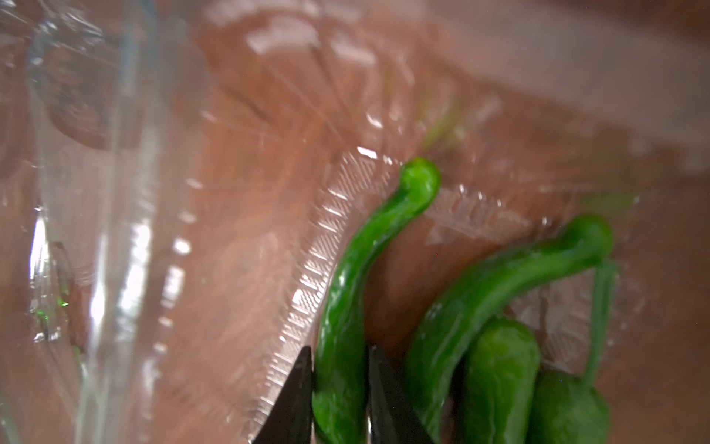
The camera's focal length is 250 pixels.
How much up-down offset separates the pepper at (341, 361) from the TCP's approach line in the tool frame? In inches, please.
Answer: Up: 0.5 in
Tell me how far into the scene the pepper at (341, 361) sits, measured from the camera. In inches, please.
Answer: 3.2 in
